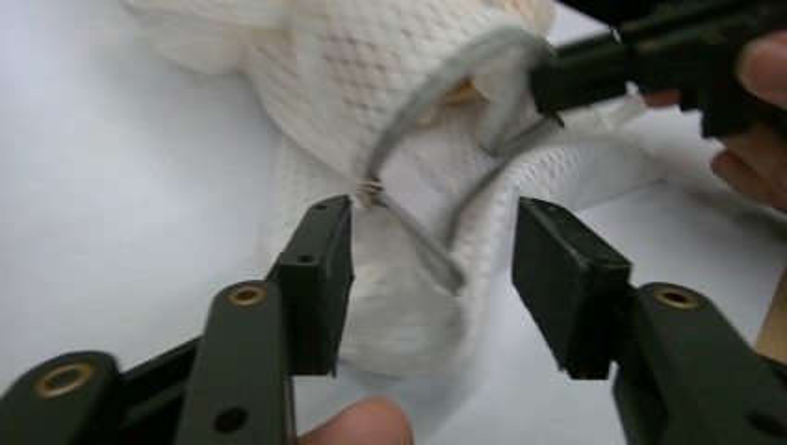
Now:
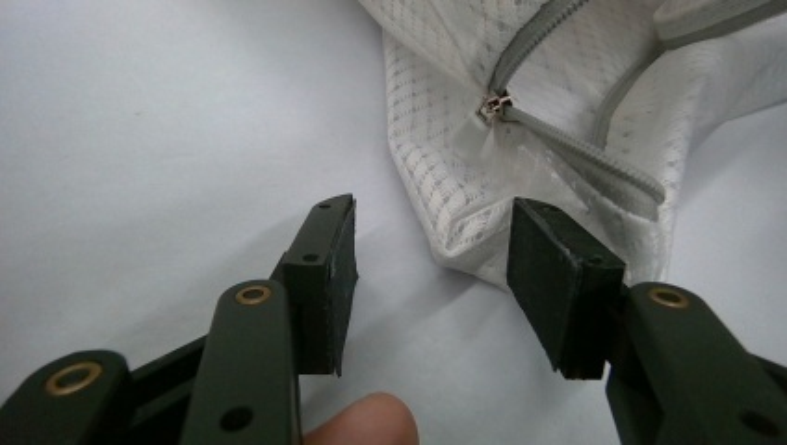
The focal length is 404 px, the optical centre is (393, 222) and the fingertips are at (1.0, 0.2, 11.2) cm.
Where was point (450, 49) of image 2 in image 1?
[335, 148]
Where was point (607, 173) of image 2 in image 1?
[437, 258]
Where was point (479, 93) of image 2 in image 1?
[358, 181]
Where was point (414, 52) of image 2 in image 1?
[309, 153]
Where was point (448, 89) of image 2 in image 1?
[329, 184]
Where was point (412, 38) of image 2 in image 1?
[308, 141]
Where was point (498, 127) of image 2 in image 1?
[372, 208]
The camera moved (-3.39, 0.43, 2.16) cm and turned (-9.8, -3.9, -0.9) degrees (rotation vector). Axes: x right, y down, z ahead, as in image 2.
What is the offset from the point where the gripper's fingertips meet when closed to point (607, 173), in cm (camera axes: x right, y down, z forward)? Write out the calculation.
Same point in image 1: (437, 258)
Lens distortion: small
With the camera's turn undone = (437, 258) rotated by (9.8, 3.9, 0.9) degrees = (465, 190)
Disparity in x = 465 - 607 = -142 px
Pixels from centre = 465 - 393 = 72 px
Depth = (focal length * move right - pixels from centre * move ahead) / disparity = (404 * (-3.39) - 72 * 2.16) / (-142) = (-1369.56 - 155.52) / (-142) = -1525.08 / (-142) = 10.7 cm
Right of the camera = (x - centre x) * depth / focal length = (607 - 393) * 10.7 / 404 = 5.7 cm
Down from the camera = (y - centre y) * depth / focal length = (173 - 222) * 10.7 / 404 = -1.3 cm
Offset = (right, down, depth) - fingertips = (5.7, -1.3, 10.7) - (1.0, 0.2, 11.2) = (4.7, -1.5, -0.5) cm
Between the fingers? maybe
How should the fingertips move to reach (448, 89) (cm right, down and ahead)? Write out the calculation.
Same point in image 1: (329, 184)
Lens distortion: small
With the camera's turn undone = (329, 184) rotated by (9.8, 3.9, 0.9) degrees = (357, 112)
Disparity in x = 357 - 448 = -91 px
Pixels from centre = 357 - 393 = -36 px
Depth = (focal length * move right - pixels from centre * move ahead) / disparity = (404 * (-3.39) - (-36) * 2.16) / (-91) = (-1369.56 - (-77.76)) / (-91) = -1291.8 / (-91) = 14.2 cm
Right of the camera = (x - centre x) * depth / focal length = (448 - 393) * 14.2 / 404 = 1.9 cm
Down from the camera = (y - centre y) * depth / focal length = (89 - 222) * 14.2 / 404 = -4.7 cm
Offset = (right, down, depth) - fingertips = (1.9, -4.7, 14.2) - (1.0, 0.2, 11.2) = (0.9, -4.9, 3.0) cm
Between the fingers? no
